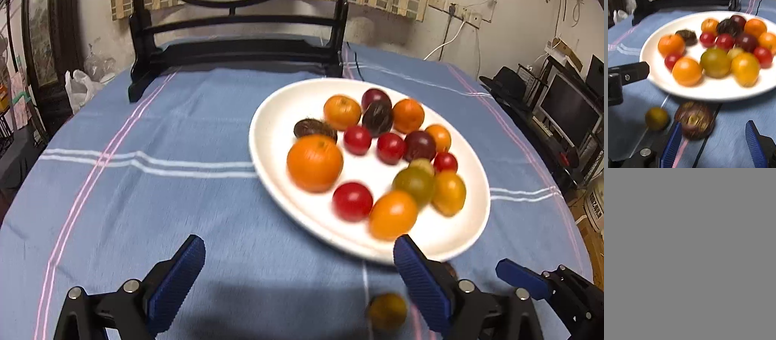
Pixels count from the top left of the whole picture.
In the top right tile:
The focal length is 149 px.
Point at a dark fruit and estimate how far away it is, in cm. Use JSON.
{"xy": [695, 120], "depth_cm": 14.4}
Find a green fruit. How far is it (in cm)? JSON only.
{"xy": [656, 118], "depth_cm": 15.0}
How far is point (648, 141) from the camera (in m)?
0.149
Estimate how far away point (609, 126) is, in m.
0.163
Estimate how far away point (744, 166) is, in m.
0.124
